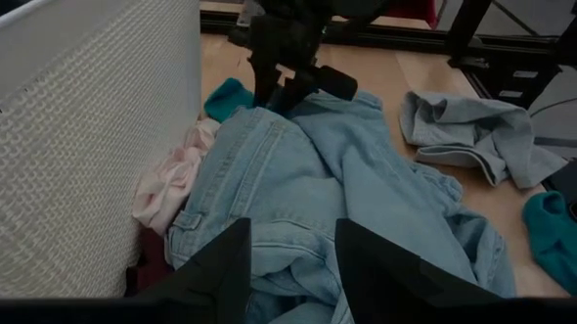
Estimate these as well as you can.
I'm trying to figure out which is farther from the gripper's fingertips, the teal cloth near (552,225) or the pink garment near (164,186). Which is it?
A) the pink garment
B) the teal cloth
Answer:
B)
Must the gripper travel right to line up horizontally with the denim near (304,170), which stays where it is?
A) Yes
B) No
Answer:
A)
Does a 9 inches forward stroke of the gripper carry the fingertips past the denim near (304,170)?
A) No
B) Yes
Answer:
B)
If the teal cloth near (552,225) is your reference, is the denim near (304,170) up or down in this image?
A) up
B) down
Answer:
A)
